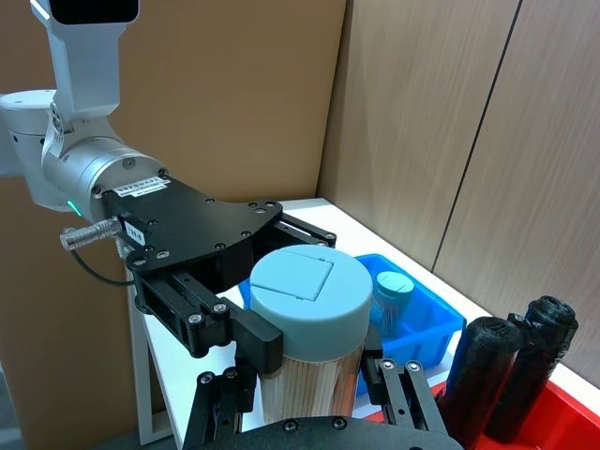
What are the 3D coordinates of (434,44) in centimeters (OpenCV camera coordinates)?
(23.2, -30.9, 62.3)

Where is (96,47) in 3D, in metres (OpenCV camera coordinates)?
(-0.110, -0.097, 0.199)

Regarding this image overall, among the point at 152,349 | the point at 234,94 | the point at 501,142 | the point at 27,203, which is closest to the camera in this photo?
the point at 152,349

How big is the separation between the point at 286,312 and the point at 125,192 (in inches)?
5.64

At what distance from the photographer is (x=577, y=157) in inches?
18.37

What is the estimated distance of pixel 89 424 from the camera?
0.906 metres

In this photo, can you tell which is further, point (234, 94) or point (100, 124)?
point (234, 94)

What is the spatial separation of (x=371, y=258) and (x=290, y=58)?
1.559ft

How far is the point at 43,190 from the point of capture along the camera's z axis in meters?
0.278

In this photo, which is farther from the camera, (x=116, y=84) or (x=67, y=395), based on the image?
(x=67, y=395)

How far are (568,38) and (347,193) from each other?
1.654ft

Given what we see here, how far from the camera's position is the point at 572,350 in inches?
19.59

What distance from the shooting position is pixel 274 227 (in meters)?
0.202

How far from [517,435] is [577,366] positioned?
0.195m

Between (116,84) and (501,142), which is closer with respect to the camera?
(116,84)

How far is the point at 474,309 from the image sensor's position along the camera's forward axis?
0.603m

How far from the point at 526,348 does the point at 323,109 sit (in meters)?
0.682

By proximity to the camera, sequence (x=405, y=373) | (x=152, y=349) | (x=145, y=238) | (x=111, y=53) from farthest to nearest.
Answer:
(x=152, y=349) → (x=111, y=53) → (x=145, y=238) → (x=405, y=373)

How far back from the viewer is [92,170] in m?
0.220

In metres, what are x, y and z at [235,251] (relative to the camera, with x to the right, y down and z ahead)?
(-0.030, 0.013, 0.179)

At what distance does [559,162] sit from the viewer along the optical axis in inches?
19.11

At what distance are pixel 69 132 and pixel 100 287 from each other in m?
0.606

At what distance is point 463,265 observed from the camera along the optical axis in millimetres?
631
